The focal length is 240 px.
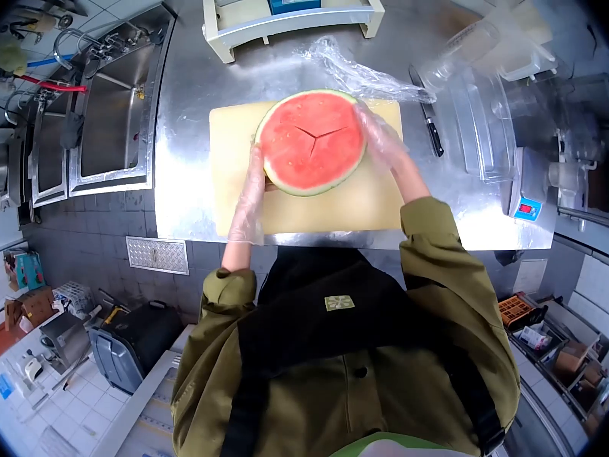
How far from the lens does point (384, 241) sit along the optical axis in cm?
60.6

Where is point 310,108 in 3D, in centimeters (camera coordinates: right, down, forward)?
(1.2, -21.5, 38.3)

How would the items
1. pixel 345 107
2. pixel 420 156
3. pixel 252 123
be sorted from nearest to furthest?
1. pixel 345 107
2. pixel 252 123
3. pixel 420 156

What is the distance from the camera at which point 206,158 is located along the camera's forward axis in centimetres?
53.7

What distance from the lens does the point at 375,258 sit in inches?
56.65

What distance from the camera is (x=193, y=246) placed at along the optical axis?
1403 millimetres

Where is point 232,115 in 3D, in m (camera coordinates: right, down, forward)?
(-0.163, -0.259, 0.475)

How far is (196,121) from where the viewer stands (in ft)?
1.661

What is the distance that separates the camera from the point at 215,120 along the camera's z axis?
19.05 inches

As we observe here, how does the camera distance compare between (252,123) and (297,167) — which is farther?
(252,123)

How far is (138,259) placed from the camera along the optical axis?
4.720ft

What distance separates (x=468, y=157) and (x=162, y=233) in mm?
896

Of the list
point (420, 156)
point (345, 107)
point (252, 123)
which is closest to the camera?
point (345, 107)

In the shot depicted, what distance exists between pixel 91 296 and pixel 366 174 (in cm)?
240.5

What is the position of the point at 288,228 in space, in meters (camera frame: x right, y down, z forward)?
(-0.037, 0.000, 0.555)

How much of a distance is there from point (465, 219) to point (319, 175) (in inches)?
18.35

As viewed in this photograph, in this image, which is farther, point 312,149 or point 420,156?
point 420,156

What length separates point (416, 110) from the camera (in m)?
0.494

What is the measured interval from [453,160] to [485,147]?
14.3cm

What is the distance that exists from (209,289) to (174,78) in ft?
1.836

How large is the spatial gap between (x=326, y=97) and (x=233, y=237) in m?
0.299

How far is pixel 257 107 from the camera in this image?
1.573 feet
